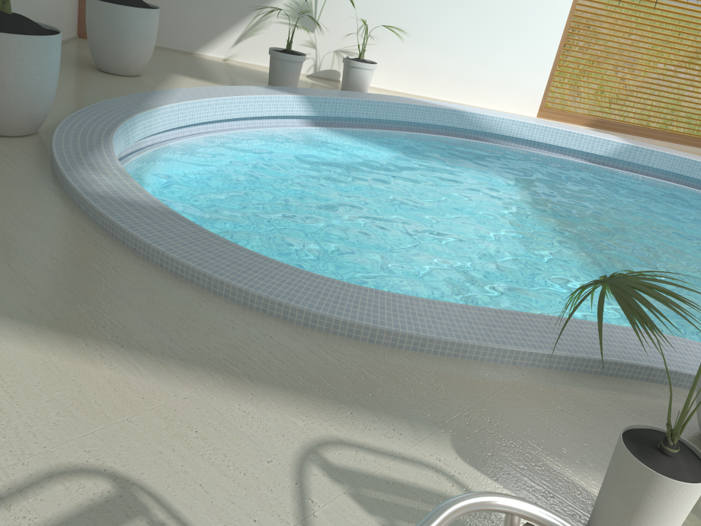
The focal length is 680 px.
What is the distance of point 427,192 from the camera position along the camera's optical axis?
5.77 meters

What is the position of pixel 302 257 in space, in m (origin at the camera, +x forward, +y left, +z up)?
(4.03, 0.29, 0.03)

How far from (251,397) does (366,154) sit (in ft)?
14.9

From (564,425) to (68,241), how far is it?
224cm

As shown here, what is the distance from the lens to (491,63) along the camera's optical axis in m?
8.49

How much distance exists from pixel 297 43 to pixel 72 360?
6.69 metres

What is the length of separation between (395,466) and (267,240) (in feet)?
7.51

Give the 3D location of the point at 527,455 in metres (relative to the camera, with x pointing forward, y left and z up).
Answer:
(2.29, -0.60, -0.65)

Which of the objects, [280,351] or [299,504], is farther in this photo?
[280,351]

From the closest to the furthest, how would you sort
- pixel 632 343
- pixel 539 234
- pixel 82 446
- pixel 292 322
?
pixel 82 446 < pixel 292 322 < pixel 632 343 < pixel 539 234

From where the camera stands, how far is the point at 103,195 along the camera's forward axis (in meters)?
3.40

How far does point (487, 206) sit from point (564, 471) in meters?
3.71

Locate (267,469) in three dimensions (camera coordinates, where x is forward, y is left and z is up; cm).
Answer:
(198, 24, -60)

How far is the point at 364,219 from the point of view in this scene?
484 cm

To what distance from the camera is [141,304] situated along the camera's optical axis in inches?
105

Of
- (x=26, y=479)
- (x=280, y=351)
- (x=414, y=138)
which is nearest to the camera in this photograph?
(x=26, y=479)

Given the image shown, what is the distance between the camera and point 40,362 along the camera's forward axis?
2208 mm

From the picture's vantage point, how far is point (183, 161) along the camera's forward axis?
17.1ft

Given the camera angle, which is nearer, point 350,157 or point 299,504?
point 299,504

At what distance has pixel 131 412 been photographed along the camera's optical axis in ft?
6.81

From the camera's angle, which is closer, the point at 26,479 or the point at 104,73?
the point at 26,479

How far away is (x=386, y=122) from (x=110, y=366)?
19.3 feet

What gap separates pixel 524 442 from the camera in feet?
7.73
